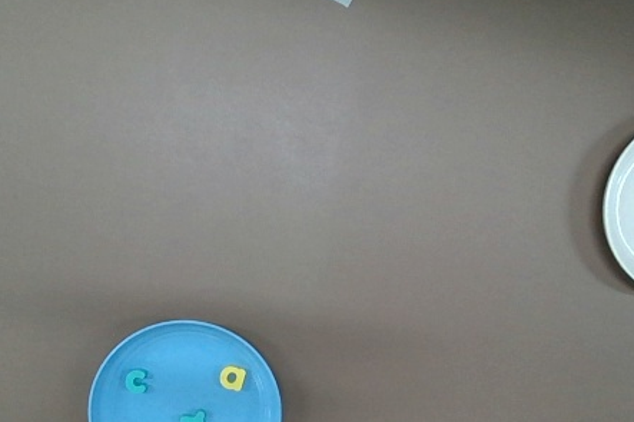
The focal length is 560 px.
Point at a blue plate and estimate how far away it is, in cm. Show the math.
Pixel: (186, 412)
Edges: (89, 412), (281, 412)
Size in pixels = 281 - 89 = 192 px
True size ≈ 19.7 cm
Depth = focal length × true size / size in pixels = 560 × 19.7 / 192 = 57.5 cm
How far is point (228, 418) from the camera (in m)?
0.591
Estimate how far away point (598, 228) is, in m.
0.595
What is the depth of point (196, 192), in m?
0.572
